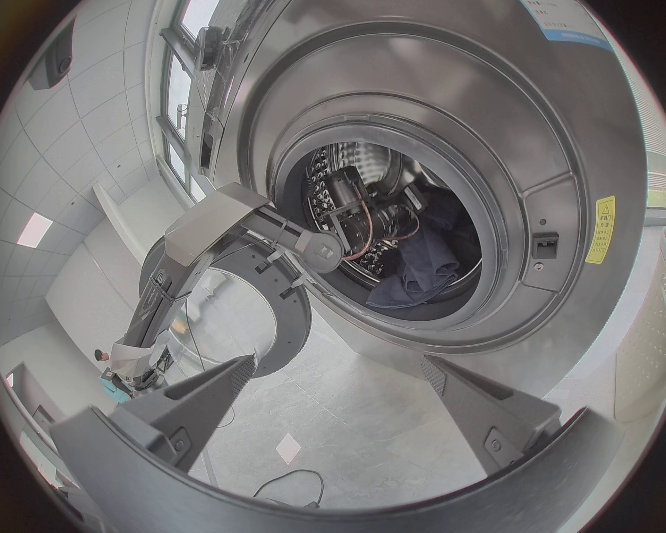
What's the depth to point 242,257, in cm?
Roughly 33.0 centimetres.

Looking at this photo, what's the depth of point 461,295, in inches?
Roughly 8.7 inches.

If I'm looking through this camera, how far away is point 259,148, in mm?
Roughly 199 millimetres.

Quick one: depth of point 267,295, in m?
Roughly 0.368 metres.

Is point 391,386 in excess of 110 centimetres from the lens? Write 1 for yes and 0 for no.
0

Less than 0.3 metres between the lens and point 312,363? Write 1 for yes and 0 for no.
0

